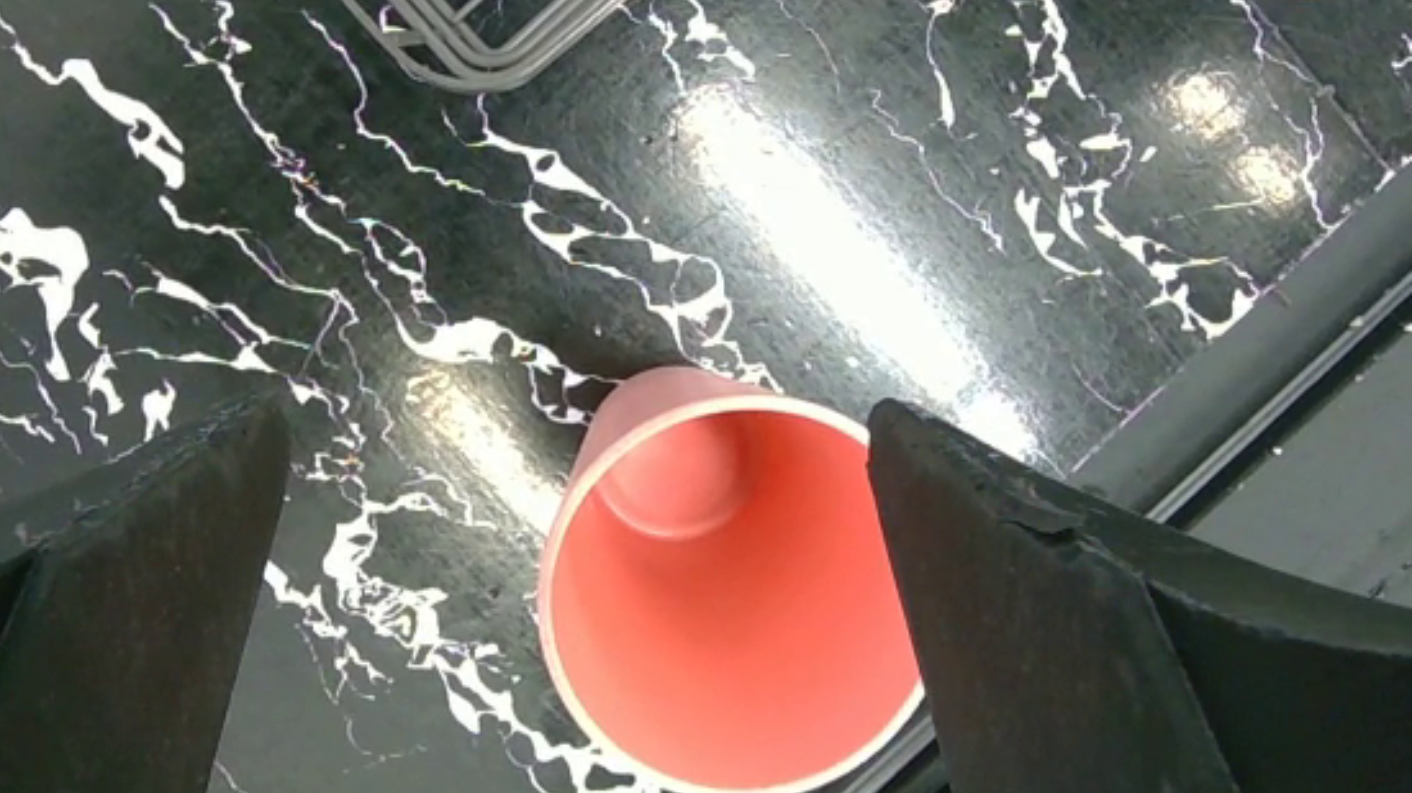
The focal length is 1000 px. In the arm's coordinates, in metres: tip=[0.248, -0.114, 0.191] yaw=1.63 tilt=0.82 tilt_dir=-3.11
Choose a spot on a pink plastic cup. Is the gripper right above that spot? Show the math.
Pink plastic cup: pixel (725, 632)
Going straight down, the gripper lands at: (567, 321)
Offset right in the image ≈ 0.044 m
Offset up in the image ≈ -0.080 m
Image right, in the arm's axes = (cos(yaw), sin(yaw)) = (cos(1.63), sin(1.63)) = (-0.059, 0.998)
Image up, in the arm's axes = (-sin(yaw), cos(yaw)) = (-0.998, -0.059)
Move = offset right × image right + offset up × image up = 0.044 × (-0.059, 0.998) + (-0.080) × (-0.998, -0.059) = (0.077, 0.049) m
Target = tip + move = (0.248, -0.114) + (0.077, 0.049) = (0.325, -0.065) m
Length of the move = √(0.077² + 0.049²) = 0.091 m
Lined up (within 0.02 m)? 0.091 ≥ 0.02, so no
